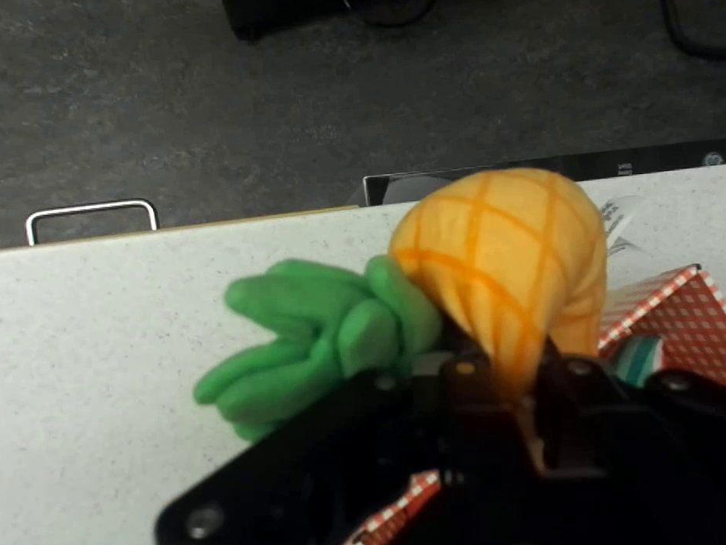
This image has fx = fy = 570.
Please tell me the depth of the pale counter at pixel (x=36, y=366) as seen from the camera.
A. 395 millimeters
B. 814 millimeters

A

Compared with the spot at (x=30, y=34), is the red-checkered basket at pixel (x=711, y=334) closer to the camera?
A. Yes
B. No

A

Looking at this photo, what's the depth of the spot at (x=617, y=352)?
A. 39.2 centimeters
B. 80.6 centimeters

A

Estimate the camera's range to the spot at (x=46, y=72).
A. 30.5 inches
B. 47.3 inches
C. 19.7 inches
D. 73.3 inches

B

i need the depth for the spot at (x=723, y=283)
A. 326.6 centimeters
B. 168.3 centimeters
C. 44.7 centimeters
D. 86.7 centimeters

C

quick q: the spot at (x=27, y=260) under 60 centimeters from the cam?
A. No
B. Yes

B

